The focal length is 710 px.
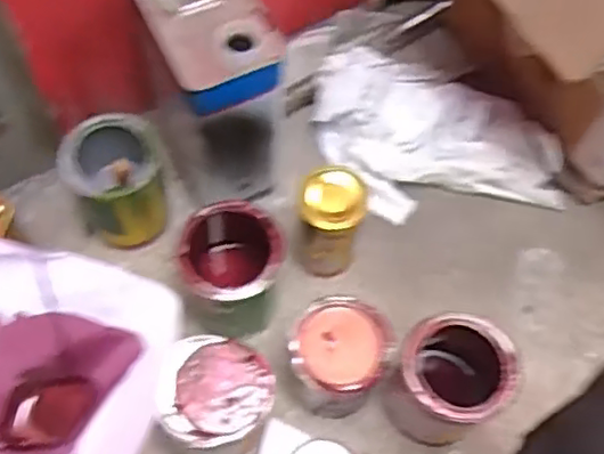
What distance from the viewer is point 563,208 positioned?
86.0 centimetres

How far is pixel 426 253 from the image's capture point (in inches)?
33.74

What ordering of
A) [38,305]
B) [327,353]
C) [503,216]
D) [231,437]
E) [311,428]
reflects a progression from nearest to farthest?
[38,305] → [231,437] → [327,353] → [311,428] → [503,216]

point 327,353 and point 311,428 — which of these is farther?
point 311,428

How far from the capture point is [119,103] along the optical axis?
83.5 cm

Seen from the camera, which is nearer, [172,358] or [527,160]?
[172,358]

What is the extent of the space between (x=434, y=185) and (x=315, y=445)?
348mm

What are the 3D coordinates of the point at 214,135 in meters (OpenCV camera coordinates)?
(-0.089, -0.093, 0.721)

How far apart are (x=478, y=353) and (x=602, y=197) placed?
0.274 meters

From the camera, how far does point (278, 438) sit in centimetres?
72.0

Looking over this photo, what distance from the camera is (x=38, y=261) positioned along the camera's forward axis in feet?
0.960

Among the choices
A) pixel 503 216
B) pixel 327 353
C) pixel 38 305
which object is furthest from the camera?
pixel 503 216

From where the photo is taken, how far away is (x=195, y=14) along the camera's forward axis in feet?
2.224

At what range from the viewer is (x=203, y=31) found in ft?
2.211

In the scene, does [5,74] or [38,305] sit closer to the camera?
[38,305]

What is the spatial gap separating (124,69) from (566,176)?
0.536 metres

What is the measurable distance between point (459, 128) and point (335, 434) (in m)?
0.399

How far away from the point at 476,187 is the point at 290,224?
0.224 meters

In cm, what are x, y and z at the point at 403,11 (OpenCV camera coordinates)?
(13.4, -28.6, 98.5)

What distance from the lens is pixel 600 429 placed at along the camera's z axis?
1.296ft

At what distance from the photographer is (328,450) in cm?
71.2

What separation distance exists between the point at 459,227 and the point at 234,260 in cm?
27.4

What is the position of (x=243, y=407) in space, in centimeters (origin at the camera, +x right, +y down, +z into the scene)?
(-5.2, 16.2, 62.2)
